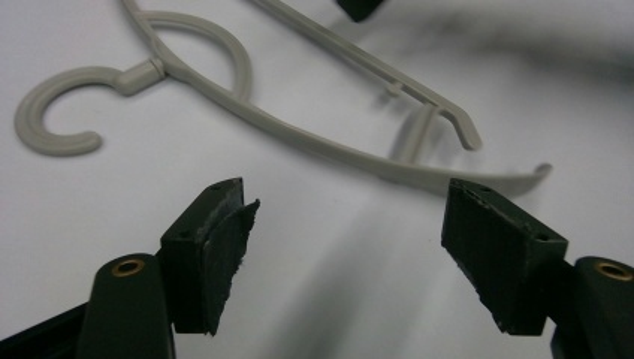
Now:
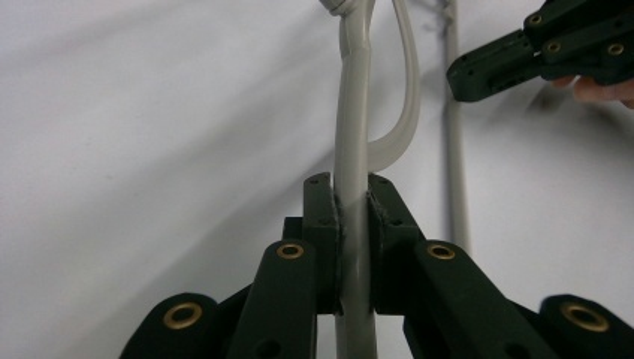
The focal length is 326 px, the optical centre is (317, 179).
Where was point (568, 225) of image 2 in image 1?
[469, 97]
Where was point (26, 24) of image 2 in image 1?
[28, 32]
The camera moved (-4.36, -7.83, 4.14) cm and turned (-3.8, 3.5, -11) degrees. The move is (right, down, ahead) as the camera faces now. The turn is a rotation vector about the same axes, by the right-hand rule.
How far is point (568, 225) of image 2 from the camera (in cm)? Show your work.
Same point in image 1: (469, 97)
Lens distortion: small
Without the rotation = (469, 97) rotated by (3.8, -3.5, 11) degrees = (462, 105)
Parallax in y = 105 − 225 = -120 px
Pixels from centre = 105 − 179 = -74 px
Depth = (focal length × move down − pixels from centre × move ahead) / parallax = (326 × (-7.83) − (-74) × 4.14) / (-120) = (-2552.58 − (-306.36)) / (-120) = -2246.22 / (-120) = 18.7 cm
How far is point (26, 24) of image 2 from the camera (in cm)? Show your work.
Same point in image 1: (28, 32)
Lens distortion: small
Without the rotation = (28, 32) rotated by (3.8, -3.5, 11) degrees = (17, -65)
Parallax in y = -65 − 24 = -89 px
Pixels from centre = -65 − 179 = -244 px
Depth = (focal length × move down − pixels from centre × move ahead) / parallax = (326 × (-7.83) − (-244) × 4.14) / (-89) = (-2552.58 − (-1010.16)) / (-89) = -1542.42 / (-89) = 17.3 cm
